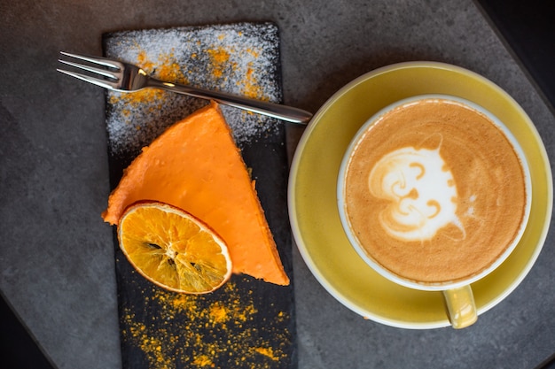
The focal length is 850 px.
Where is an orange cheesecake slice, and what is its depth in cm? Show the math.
Pixel: (205, 189)
Endpoints: (153, 142), (288, 280)
Size in the image = √((288 − 153)² + (280 − 142)²) = 193 px
Actual size ≈ 11.1 cm
Depth = focal length × actual size / size in the image = 850 × 11.1 / 193 = 48.9 cm
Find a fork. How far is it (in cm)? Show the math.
Pixel: (140, 81)
Endpoints: (58, 60), (310, 117)
Size in the image = √((310 − 58)² + (117 − 60)²) = 258 px
Actual size ≈ 14.7 cm
Depth = focal length × actual size / size in the image = 850 × 14.7 / 258 = 48.4 cm
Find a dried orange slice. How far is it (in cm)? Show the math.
Pixel: (173, 248)
Endpoints: (121, 218), (227, 279)
Size in the image = √((227 − 121)² + (279 − 218)²) = 122 px
Actual size ≈ 6.8 cm
Depth = focal length × actual size / size in the image = 850 × 6.8 / 122 = 47.4 cm
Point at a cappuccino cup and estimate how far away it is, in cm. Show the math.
Pixel: (434, 196)
Endpoints: (415, 96), (463, 326)
Size in the image = √((463 − 415)² + (326 − 96)²) = 235 px
Actual size ≈ 11.9 cm
Depth = focal length × actual size / size in the image = 850 × 11.9 / 235 = 43.0 cm
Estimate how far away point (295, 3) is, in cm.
49.4
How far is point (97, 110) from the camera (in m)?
0.503
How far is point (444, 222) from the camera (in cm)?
43.0
